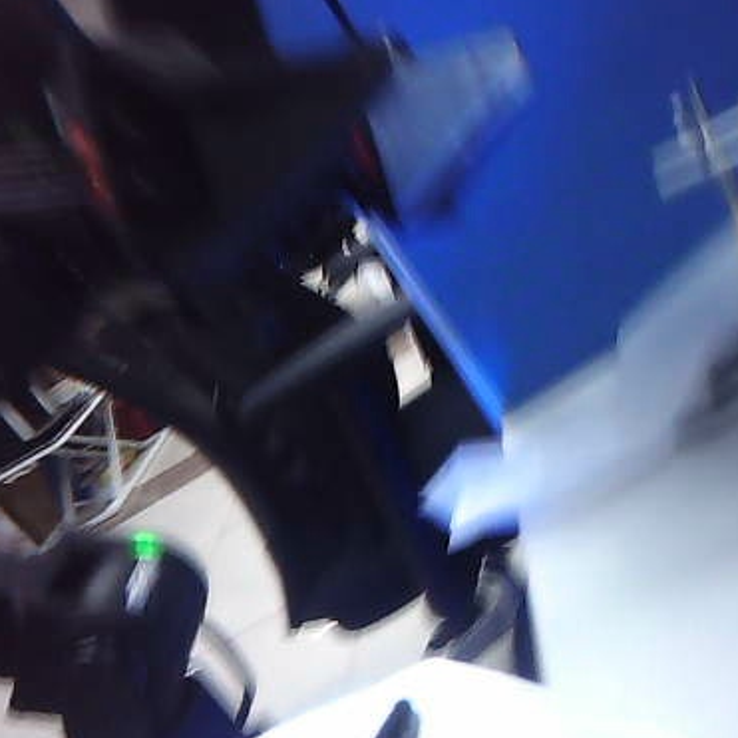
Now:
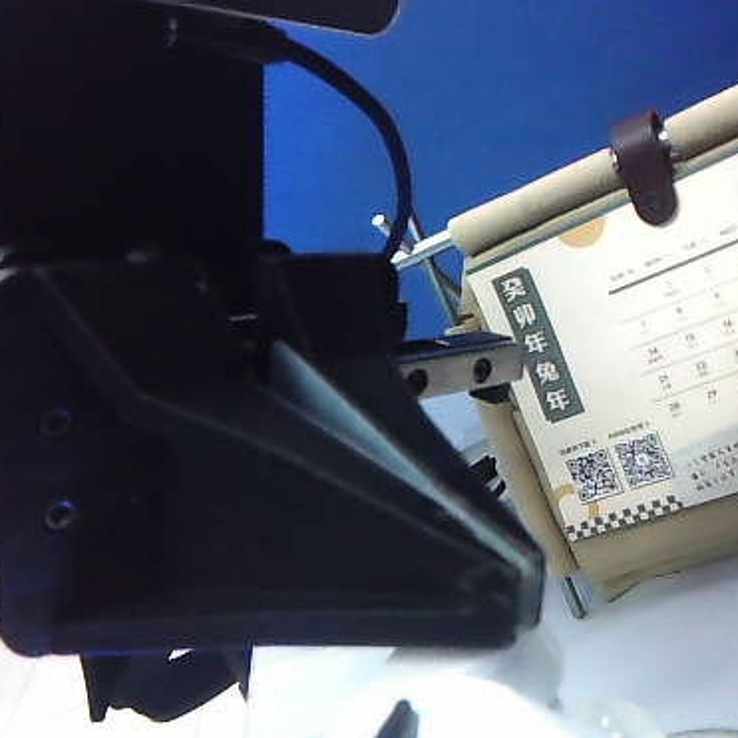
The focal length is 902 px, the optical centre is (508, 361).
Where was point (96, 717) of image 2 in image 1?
[295, 623]
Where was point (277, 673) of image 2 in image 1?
[540, 542]
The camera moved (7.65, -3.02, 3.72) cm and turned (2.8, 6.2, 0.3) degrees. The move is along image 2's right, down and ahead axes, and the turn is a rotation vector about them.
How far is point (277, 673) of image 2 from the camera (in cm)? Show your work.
Match in image 1: (540, 542)
Lens distortion: small
Corrected for the turn = (540, 542) rotated by (-2.8, -6.2, -0.3) degrees = (443, 589)
Shift in x = 443 − 277 = 166 px
Pixels from centre = 443 − 508 = -65 px
Depth = (focal length × move right − pixels from centre × move ahead) / shift = (902 × 7.65 − (-65) × 3.72) / 166 = (6900.3 − (-241.8)) / 166 = 7142.1 / 166 = 43.0 cm
